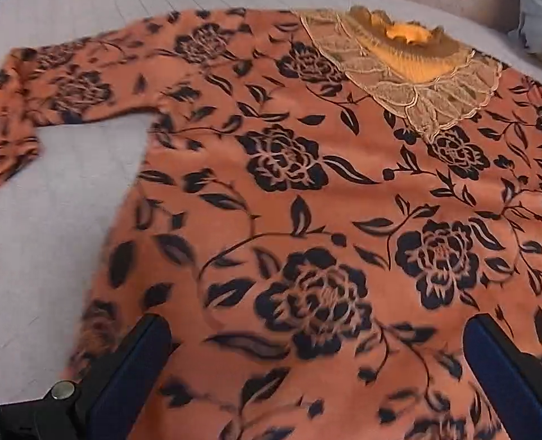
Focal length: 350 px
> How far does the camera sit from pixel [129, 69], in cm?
31.1 centimeters
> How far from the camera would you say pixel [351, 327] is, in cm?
20.3 centimeters
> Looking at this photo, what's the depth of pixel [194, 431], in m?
0.168 meters
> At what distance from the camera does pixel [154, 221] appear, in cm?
22.6 centimeters
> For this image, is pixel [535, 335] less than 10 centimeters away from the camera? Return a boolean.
false
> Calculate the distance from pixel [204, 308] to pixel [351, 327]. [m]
0.091 meters
